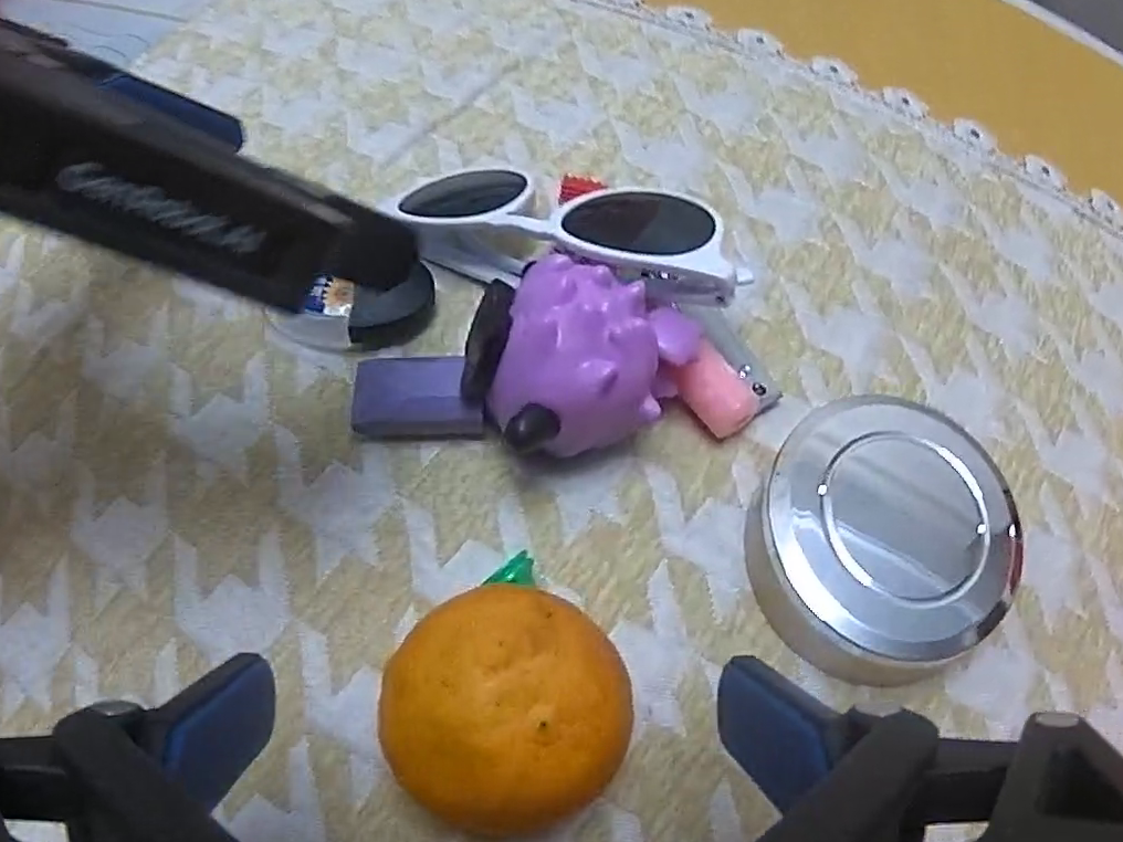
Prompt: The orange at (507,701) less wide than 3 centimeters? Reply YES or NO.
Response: NO

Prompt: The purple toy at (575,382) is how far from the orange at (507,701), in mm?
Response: around 78 millimeters

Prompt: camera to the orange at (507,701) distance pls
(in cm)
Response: around 14.7 centimeters

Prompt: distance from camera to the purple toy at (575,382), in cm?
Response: around 19.1 centimeters

